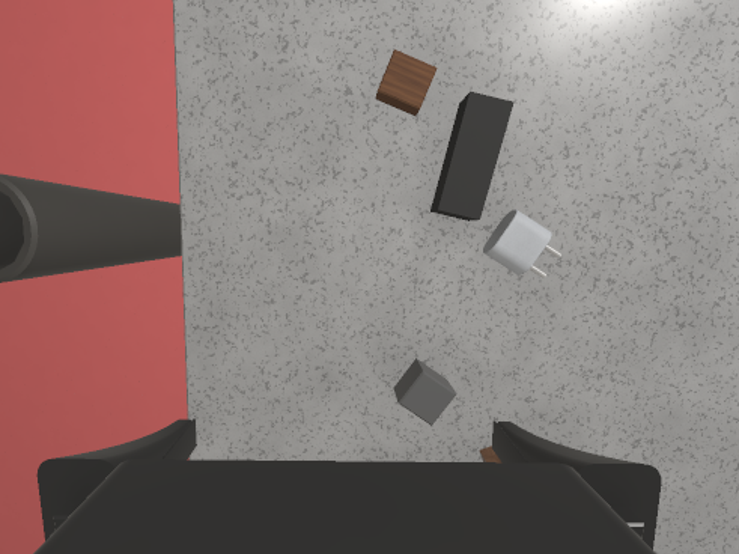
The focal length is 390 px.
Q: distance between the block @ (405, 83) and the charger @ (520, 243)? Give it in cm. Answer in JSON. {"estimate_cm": 15}
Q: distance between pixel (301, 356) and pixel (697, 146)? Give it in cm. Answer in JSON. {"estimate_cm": 36}
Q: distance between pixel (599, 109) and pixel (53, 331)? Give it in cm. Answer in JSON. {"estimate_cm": 147}
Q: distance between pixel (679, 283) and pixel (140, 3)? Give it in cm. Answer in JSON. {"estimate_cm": 138}
